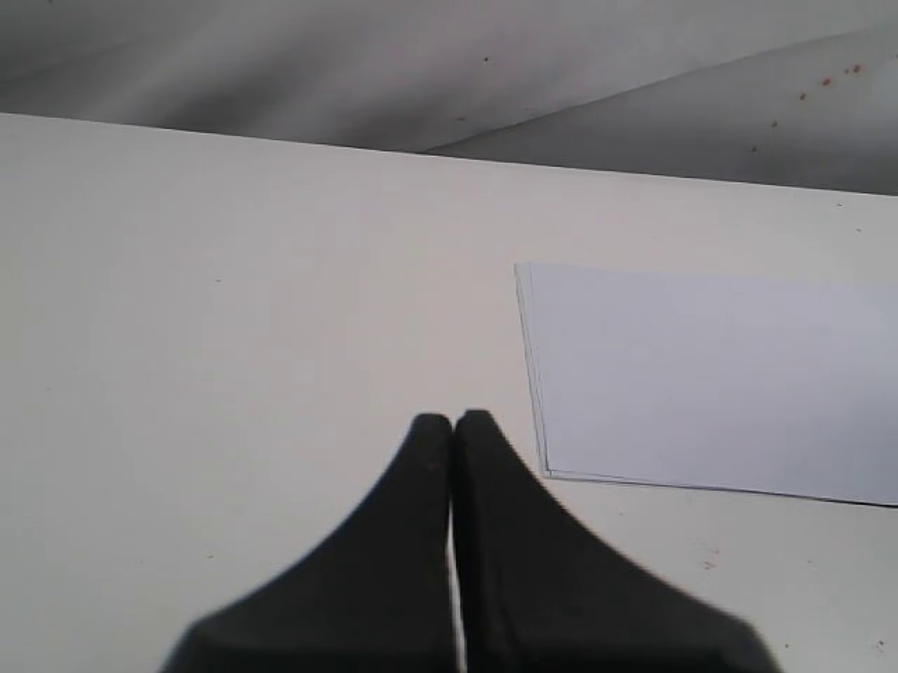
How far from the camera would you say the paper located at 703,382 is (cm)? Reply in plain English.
The depth of the paper located at 703,382 is 42.0 centimeters.
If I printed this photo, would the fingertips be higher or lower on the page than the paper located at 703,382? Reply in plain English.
In the photo, the fingertips appear lower than the paper located at 703,382.
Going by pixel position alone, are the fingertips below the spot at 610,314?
Yes.
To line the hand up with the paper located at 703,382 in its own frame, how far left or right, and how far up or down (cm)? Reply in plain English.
The alignment correction needed for the paper located at 703,382 in the gripper frame is 15.3 centimeters right and 11.9 centimeters down.
